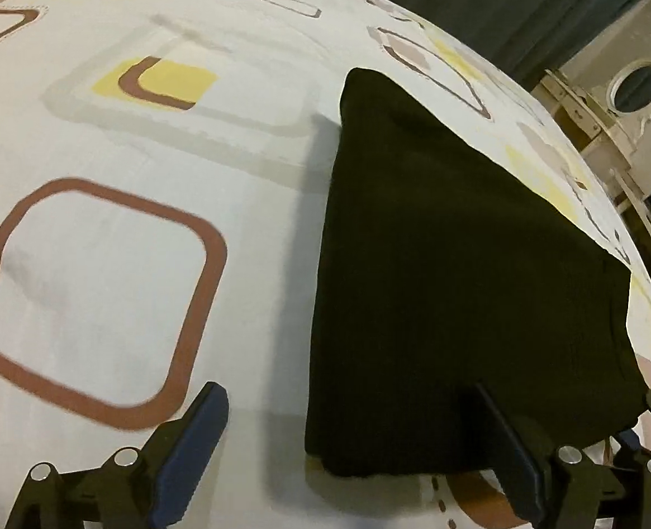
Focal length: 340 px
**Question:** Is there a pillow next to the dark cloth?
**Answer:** No, there is no pillow next to the dark cloth.

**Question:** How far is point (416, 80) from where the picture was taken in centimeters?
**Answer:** 44.4 centimeters.

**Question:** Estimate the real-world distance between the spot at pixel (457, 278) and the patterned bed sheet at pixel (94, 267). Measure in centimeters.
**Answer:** 16.2 centimeters.

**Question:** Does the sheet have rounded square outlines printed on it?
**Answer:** Yes, it does

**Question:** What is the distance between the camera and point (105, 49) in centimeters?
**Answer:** 20.3 centimeters.

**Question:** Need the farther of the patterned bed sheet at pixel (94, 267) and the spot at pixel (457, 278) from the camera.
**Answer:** The spot at pixel (457, 278).

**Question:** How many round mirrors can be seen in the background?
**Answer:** One

